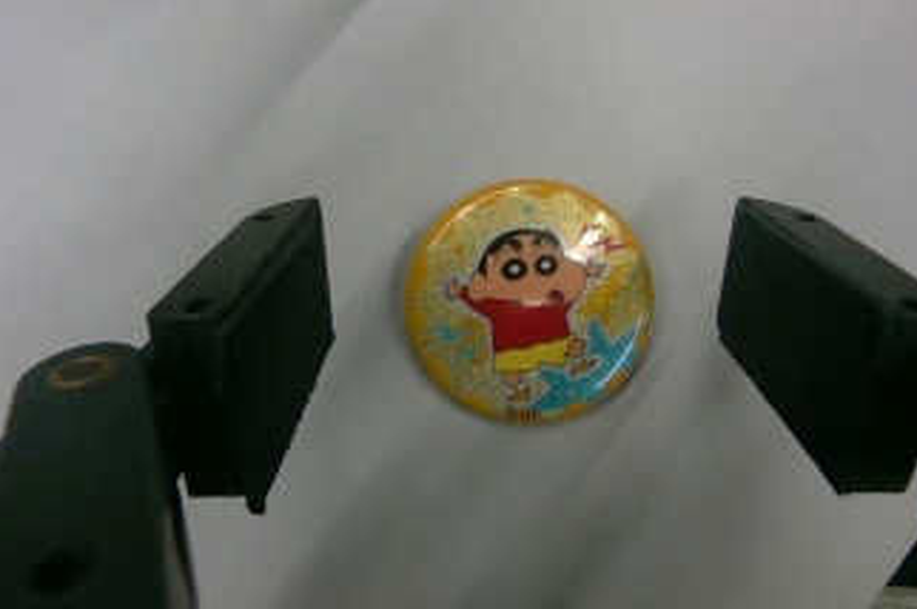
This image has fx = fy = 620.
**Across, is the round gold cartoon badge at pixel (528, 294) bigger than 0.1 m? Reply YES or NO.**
NO

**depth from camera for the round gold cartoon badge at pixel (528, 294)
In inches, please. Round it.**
4 in

